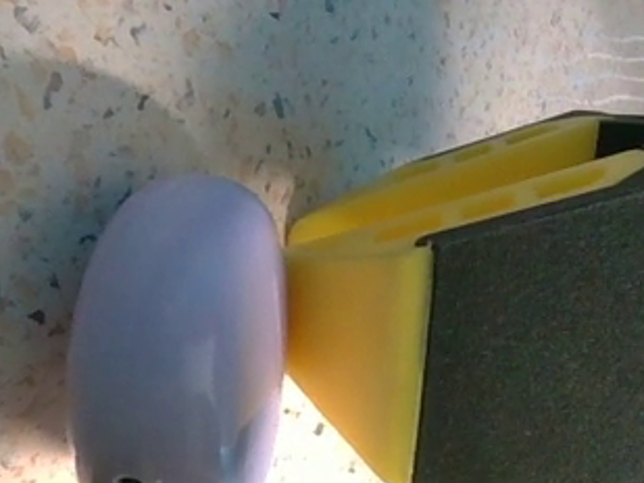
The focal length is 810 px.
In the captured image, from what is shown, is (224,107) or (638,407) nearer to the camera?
(638,407)

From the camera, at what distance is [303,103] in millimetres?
156

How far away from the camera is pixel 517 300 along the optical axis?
10.4 cm

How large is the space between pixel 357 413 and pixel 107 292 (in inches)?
1.75

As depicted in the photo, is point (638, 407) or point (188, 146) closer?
point (638, 407)

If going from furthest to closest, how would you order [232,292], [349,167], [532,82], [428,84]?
[532,82] → [428,84] → [349,167] → [232,292]

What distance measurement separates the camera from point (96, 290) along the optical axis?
8.9 cm

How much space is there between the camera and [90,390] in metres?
0.087

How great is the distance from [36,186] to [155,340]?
0.096ft

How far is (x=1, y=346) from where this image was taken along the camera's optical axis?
0.099 m

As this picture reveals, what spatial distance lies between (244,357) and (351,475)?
11.4cm

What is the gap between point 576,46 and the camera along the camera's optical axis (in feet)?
1.143

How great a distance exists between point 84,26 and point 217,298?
0.136ft

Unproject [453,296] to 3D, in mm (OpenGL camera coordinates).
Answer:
(17, -7, -105)

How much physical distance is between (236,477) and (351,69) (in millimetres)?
103

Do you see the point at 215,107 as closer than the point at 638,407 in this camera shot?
No

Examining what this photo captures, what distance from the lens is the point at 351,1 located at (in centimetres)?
16.8

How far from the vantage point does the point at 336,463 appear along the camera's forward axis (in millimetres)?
192

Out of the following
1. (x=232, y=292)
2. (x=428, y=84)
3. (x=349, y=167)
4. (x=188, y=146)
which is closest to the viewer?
(x=232, y=292)

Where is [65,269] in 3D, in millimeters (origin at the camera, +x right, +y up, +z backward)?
(-34, -4, -107)

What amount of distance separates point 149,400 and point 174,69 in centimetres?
5.6

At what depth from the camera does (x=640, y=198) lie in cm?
9.8

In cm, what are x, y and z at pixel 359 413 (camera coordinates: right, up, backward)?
(0.5, -2.4, -11.6)
